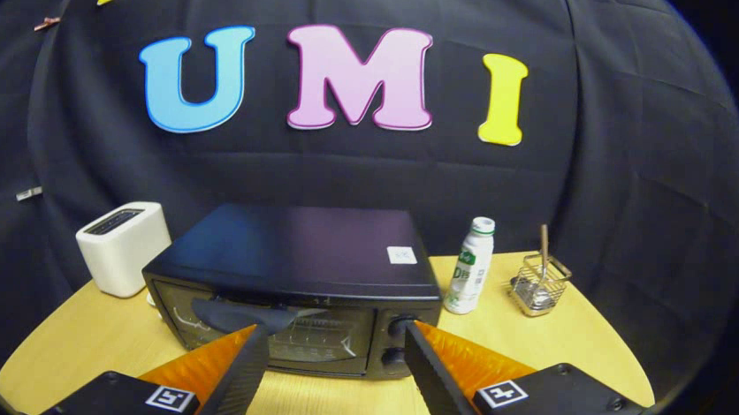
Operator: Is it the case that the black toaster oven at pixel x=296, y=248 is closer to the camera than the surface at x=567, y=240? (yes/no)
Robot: Yes.
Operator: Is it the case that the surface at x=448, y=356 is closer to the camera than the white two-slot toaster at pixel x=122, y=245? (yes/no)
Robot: Yes.
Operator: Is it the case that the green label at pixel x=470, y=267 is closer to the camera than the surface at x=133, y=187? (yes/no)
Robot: Yes.
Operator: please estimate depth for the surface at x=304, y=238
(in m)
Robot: About 0.344 m.
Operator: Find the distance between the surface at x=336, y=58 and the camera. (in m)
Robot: Its depth is about 0.655 m.
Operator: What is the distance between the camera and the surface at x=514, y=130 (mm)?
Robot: It's 803 mm away.
